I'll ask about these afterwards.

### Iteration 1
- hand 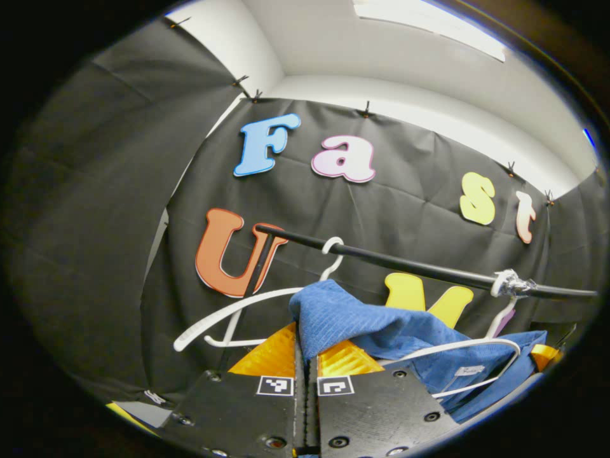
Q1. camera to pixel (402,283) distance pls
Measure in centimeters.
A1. 49.2 centimeters

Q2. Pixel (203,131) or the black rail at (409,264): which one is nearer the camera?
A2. the black rail at (409,264)


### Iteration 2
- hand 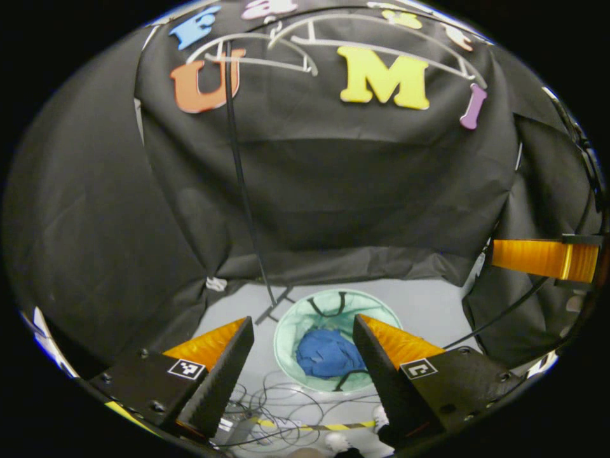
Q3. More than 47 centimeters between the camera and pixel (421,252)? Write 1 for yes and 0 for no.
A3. 1

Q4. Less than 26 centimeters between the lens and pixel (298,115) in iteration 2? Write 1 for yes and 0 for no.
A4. 0

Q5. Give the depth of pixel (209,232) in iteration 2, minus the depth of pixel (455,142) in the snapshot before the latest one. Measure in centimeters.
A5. 26.5 centimeters

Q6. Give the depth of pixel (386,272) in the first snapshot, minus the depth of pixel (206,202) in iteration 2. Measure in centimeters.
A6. -25.3 centimeters

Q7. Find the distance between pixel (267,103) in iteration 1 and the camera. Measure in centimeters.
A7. 73.2 centimeters

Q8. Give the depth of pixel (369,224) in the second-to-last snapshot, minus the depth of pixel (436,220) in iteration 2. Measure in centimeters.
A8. -19.1 centimeters

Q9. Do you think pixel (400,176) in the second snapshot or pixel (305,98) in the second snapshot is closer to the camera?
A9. pixel (305,98) in the second snapshot

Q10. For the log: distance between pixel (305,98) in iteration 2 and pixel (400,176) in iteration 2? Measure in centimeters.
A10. 45.9 centimeters

